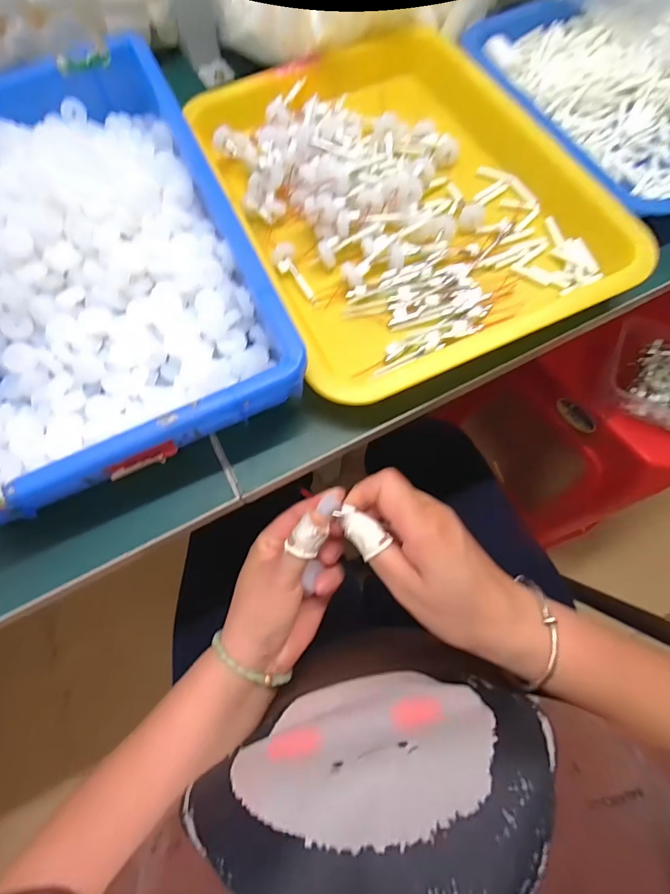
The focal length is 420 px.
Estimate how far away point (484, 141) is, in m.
0.317
